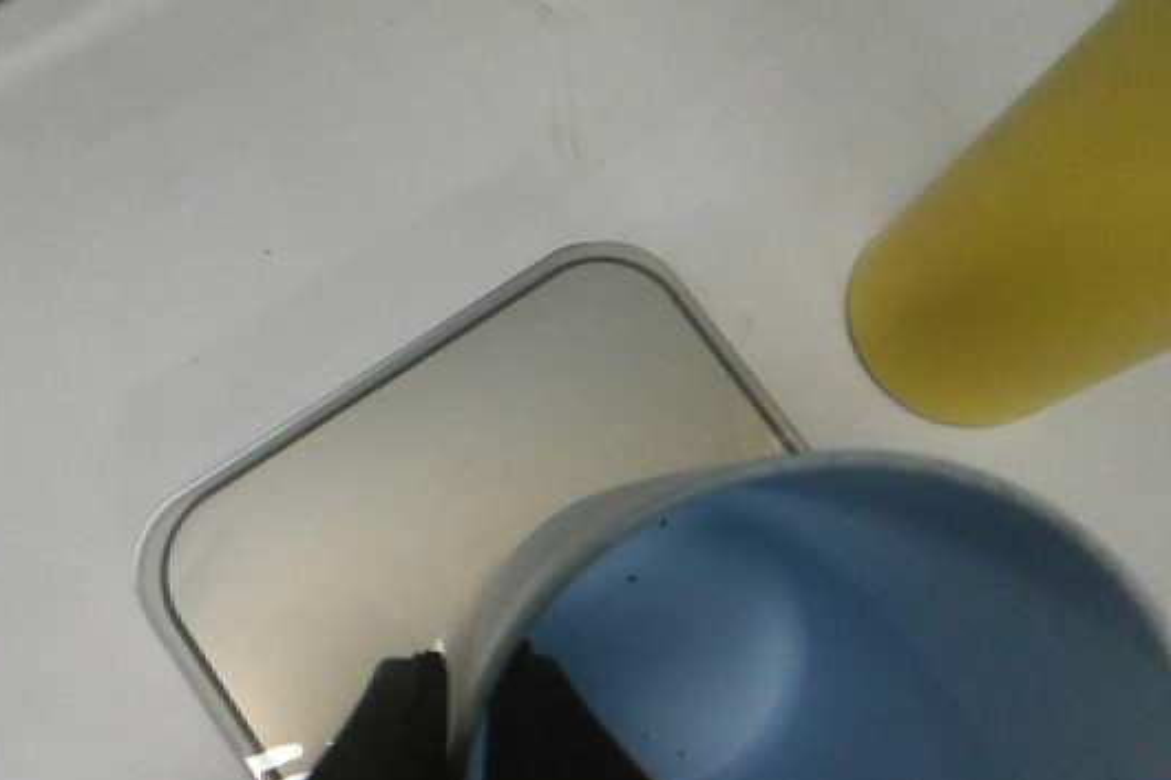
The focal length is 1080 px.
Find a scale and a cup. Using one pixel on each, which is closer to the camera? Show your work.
Scale: at (420, 476), depth ≈ 23.4 cm
Cup: at (840, 708), depth ≈ 16.9 cm
Comparison: 16.9 < 23.4
Closer: cup
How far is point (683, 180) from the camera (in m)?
0.300
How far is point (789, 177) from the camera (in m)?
0.302
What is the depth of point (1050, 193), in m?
0.207
